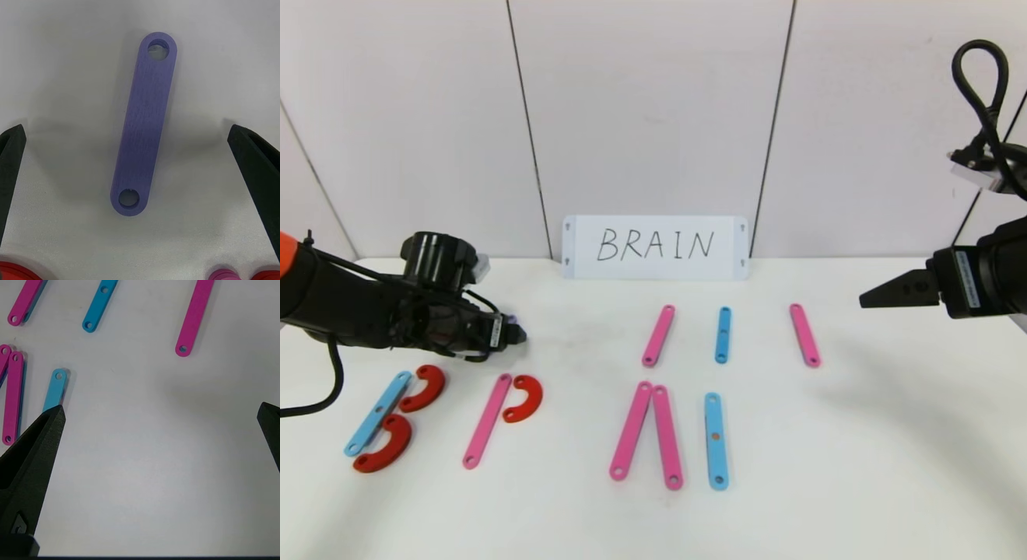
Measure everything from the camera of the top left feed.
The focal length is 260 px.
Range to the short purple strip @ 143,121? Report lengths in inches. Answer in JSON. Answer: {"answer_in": 4.9}
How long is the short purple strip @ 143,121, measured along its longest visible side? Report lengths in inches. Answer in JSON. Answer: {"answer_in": 3.4}
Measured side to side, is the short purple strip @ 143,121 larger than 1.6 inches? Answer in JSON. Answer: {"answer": false}
